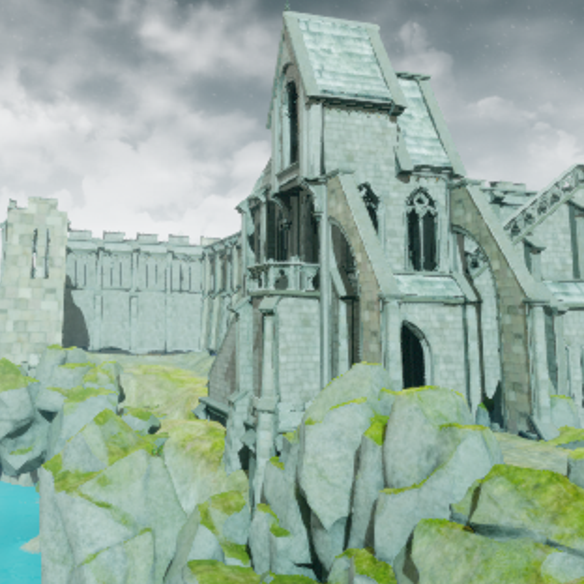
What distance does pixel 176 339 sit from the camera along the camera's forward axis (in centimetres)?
6250

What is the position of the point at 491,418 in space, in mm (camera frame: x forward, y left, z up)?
(30557, -8829, -5642)

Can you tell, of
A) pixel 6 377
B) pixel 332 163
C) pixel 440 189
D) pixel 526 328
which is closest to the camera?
pixel 526 328

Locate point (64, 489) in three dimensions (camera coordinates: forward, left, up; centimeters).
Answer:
(2679, 1041, -892)

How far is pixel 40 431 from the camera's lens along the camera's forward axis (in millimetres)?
42702

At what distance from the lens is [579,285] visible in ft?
117

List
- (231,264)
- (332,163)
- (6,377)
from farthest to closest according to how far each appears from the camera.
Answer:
1. (231,264)
2. (6,377)
3. (332,163)

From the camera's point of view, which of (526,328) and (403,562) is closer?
(403,562)

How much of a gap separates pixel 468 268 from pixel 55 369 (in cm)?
2904

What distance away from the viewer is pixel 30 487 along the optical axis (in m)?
42.1

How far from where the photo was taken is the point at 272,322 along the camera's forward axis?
28283 millimetres

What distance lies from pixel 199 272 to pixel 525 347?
41460mm

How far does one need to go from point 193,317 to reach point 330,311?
1439 inches

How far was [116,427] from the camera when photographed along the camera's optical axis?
29.6m

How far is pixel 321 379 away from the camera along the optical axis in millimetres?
29483

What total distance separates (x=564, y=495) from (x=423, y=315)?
14.6 metres

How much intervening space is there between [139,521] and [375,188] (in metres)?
19.2

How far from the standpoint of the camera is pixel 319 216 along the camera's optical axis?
96.6 ft

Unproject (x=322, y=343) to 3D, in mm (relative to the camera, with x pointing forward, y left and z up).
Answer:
(29292, -1220, -2312)

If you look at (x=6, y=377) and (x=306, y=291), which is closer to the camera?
(x=306, y=291)

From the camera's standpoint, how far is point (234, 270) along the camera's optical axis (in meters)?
55.2

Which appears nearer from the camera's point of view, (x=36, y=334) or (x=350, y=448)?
(x=350, y=448)

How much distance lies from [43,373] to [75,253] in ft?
64.2
